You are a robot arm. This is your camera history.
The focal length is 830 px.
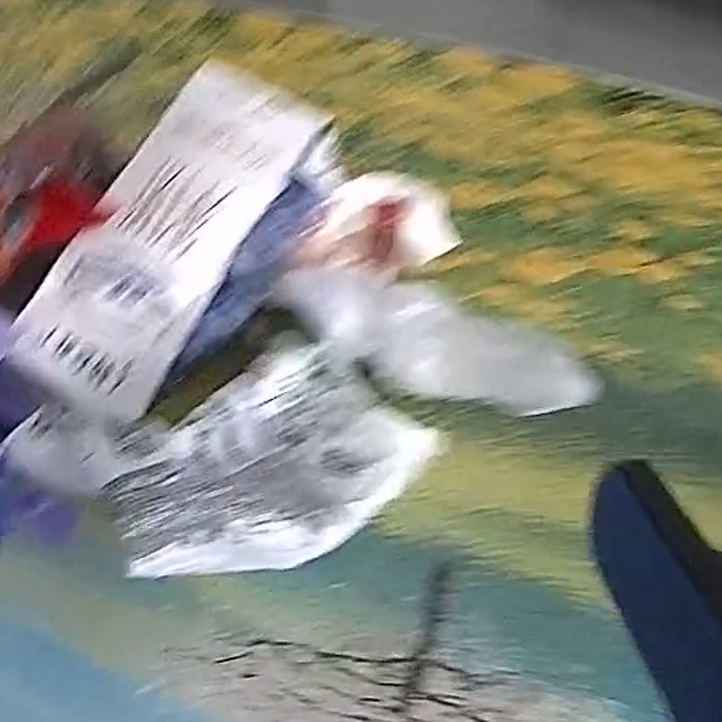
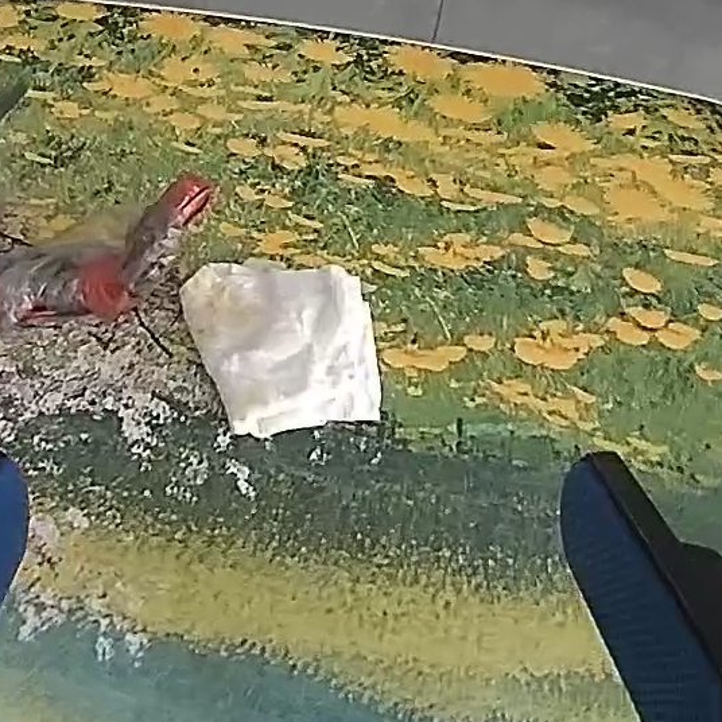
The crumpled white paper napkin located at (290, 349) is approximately 6.0 cm in width.
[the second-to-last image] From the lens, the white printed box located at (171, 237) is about 27.7 cm away.
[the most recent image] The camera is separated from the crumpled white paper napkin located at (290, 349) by 27.4 cm.
